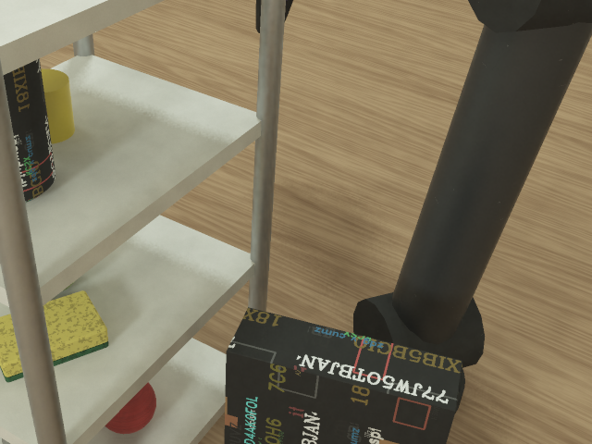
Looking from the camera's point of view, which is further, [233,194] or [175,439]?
[233,194]

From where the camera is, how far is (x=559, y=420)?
0.957 metres

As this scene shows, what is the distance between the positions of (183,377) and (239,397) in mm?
285

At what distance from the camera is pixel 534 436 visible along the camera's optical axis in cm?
93.5

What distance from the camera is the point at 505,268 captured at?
46.80 inches

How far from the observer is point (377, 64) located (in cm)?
174.2

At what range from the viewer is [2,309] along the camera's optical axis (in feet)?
2.526

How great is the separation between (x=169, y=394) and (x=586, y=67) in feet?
4.390

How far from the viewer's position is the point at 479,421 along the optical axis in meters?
0.948

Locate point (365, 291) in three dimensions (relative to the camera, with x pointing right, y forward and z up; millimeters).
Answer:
(101, 1124, -101)

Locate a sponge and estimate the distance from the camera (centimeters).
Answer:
(66, 333), 71.6 centimeters

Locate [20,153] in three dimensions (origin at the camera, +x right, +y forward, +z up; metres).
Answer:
(-0.207, 0.583, 0.052)

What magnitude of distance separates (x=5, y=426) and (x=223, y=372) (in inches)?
13.40

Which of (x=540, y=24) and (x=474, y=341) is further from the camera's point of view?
(x=474, y=341)

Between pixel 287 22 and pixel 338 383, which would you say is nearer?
pixel 338 383

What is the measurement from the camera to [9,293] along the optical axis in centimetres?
51.3

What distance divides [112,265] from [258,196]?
17.9cm

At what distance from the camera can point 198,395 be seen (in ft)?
3.045
